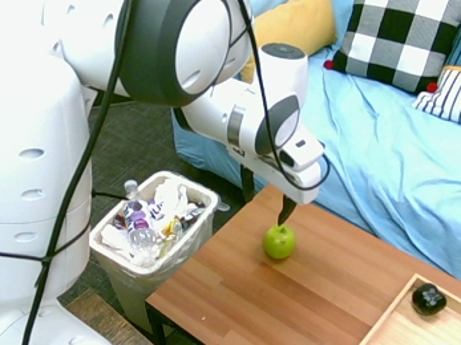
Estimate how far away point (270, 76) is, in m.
0.775
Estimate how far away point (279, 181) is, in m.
0.937
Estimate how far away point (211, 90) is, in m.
0.783
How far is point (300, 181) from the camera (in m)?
0.881
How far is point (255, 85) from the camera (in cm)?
77.3
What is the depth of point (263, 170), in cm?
96.0
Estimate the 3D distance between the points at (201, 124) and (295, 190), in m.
0.218
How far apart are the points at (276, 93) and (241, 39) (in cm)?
23.0
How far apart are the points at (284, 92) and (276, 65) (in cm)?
4.1
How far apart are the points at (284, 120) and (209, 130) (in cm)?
11.7
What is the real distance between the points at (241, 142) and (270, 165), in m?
0.167
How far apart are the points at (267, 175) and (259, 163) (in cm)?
2.6
